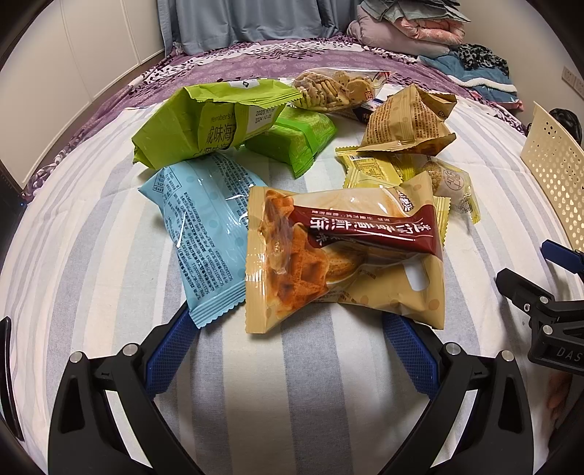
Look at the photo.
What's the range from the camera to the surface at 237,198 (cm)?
Roughly 12.5 cm.
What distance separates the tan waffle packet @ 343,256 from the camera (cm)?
The camera is 9.1 cm from the tan waffle packet @ 343,256.
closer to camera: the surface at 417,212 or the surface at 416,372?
Looks like the surface at 416,372.
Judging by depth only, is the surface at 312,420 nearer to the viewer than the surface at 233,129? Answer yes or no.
Yes.
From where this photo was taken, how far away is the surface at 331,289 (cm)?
Roughly 9.5 cm.
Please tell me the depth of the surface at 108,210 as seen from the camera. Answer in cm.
The surface at 108,210 sits about 16.4 cm away.
